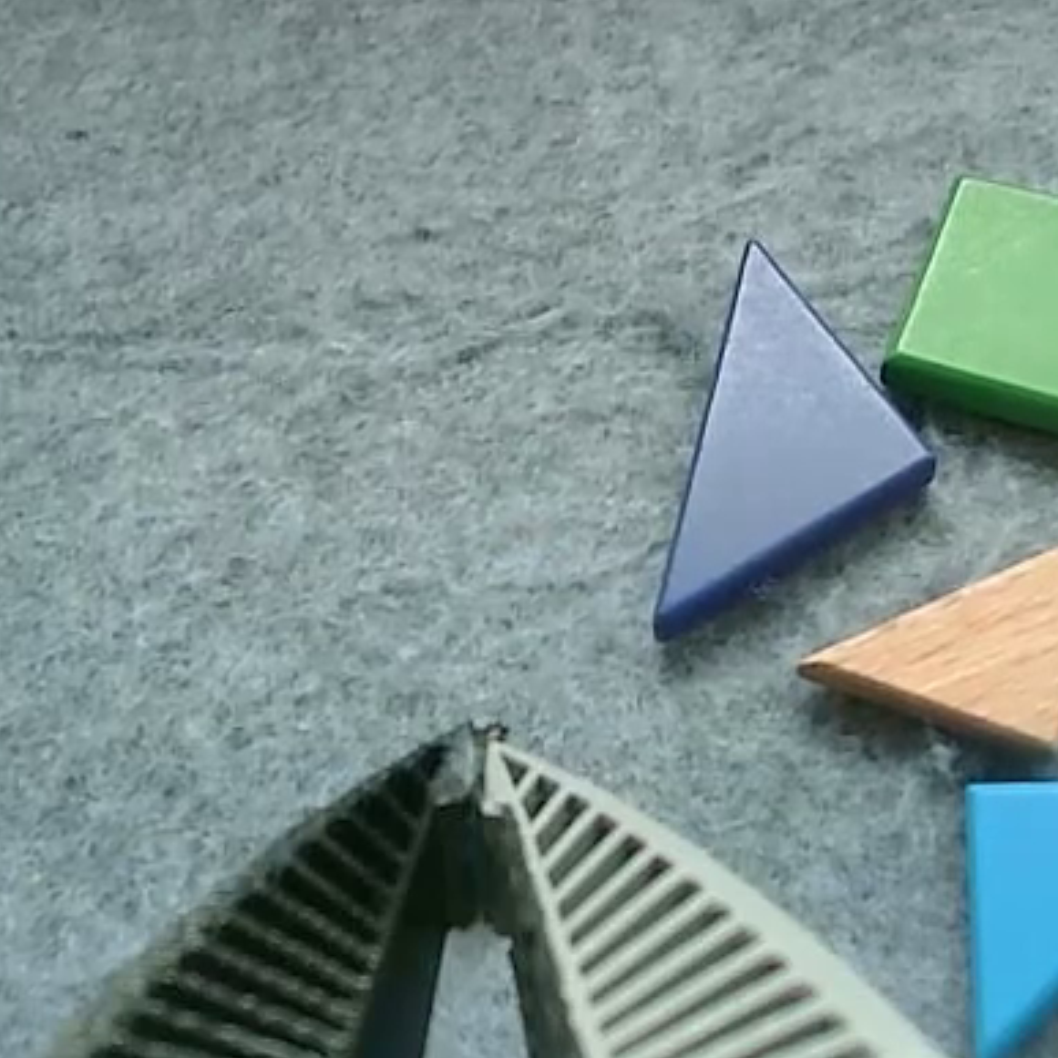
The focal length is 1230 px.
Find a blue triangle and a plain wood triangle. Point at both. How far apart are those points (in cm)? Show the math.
Blue triangle: at (807, 452), depth ~ 17.5 cm
Plain wood triangle: at (982, 662), depth ~ 15.9 cm
Gap across the image ~ 3.5 cm
Depth gap = 17.5 - 15.9 = 1.6 cm
Distance = sqrt(gap across the image**2 + depth gap**2) = sqrt(3.5**2 + 1.6**2) = 3.8 cm
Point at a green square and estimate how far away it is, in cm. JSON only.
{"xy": [1037, 310], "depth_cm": 17.5}
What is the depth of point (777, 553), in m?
0.171
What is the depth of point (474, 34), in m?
0.229
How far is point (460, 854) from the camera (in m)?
0.121
